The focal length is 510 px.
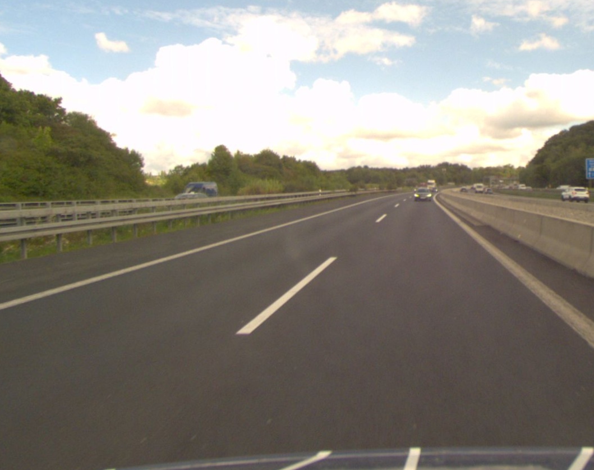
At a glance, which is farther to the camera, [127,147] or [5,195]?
[127,147]

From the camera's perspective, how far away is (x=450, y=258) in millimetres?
11278

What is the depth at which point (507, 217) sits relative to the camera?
1554 centimetres

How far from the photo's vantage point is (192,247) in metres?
16.1

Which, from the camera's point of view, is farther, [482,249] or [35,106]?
[35,106]

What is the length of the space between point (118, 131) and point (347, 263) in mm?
60451

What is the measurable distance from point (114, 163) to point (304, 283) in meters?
56.0

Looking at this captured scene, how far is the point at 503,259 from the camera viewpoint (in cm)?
1057

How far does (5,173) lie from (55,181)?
3813 millimetres

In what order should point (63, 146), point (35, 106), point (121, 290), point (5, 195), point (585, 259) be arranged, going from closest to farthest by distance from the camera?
point (585, 259) → point (121, 290) → point (5, 195) → point (63, 146) → point (35, 106)

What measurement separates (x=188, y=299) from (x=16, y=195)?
41.7 meters

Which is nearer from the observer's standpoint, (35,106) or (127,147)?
(35,106)

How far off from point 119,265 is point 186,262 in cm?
150

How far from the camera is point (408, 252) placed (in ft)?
41.3

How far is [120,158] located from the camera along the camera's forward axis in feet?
187

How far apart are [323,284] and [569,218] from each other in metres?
8.29

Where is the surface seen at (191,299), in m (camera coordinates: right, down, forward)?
(-1.49, 0.97, 8.69)

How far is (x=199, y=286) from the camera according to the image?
31.7ft

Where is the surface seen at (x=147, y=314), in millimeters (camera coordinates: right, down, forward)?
(-1903, 1065, 7848)

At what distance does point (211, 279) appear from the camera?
33.8 feet

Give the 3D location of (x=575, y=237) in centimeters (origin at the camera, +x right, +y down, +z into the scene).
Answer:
(504, 8, 835)

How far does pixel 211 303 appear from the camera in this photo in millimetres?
8250

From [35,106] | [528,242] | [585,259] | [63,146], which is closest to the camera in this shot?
[585,259]
